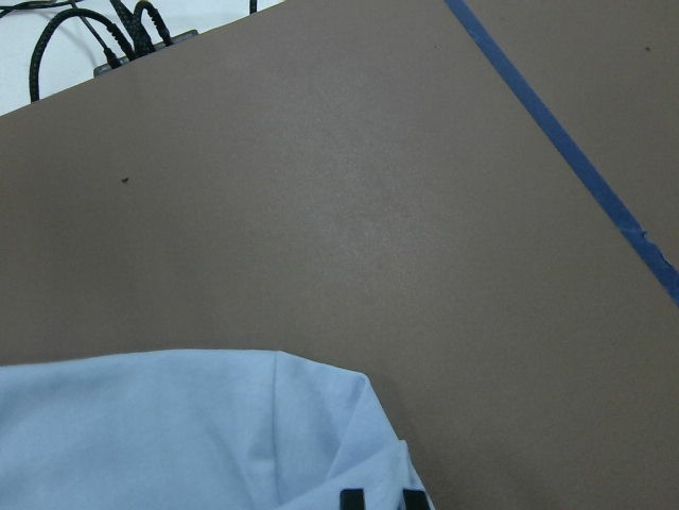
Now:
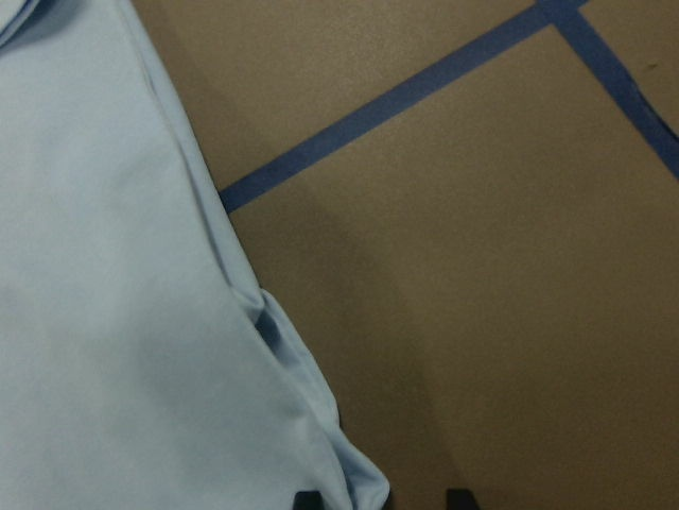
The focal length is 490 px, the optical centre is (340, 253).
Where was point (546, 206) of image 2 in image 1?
out of view
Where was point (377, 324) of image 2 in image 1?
out of view
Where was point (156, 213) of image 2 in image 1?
out of view
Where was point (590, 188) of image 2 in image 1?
out of view
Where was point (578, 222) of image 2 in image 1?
out of view
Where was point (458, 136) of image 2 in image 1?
out of view
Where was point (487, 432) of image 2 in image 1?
out of view
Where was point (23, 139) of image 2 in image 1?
out of view
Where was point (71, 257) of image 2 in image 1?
out of view
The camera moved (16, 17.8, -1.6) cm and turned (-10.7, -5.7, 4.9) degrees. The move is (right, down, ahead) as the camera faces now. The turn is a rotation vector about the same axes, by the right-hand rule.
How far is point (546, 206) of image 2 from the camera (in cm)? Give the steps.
In image 1: out of view, so can't triangulate
Estimated depth: about 16.4 cm
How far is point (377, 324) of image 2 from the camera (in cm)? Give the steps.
In image 1: out of view, so can't triangulate
Estimated depth: about 16.7 cm
